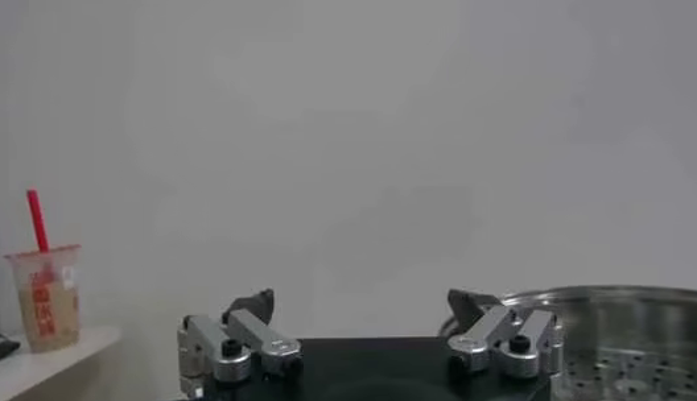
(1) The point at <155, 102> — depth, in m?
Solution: 0.697
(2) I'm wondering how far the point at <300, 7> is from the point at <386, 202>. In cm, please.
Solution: 33.4
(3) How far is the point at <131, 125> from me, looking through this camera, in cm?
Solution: 70.2
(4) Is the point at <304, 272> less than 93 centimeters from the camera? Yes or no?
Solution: yes
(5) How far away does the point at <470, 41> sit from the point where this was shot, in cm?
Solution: 65.9
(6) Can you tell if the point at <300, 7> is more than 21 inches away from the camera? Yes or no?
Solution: yes
